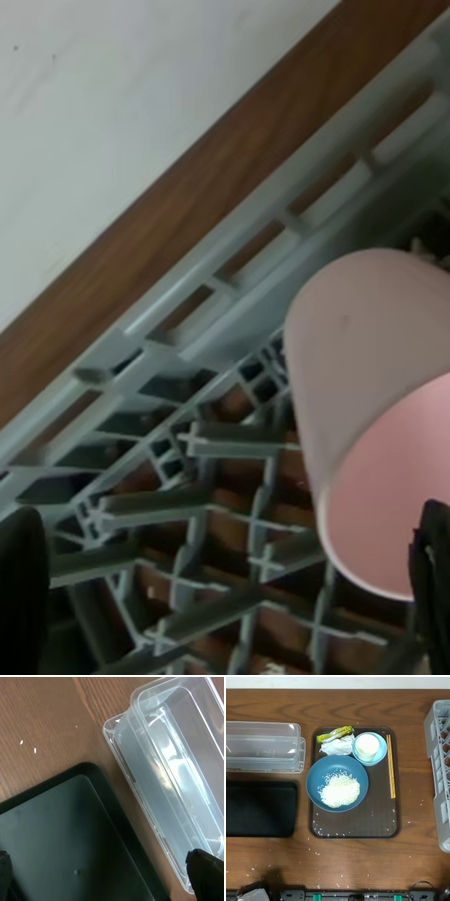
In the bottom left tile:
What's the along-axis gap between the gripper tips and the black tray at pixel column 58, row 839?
approx. 158mm
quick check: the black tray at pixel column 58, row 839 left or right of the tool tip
left
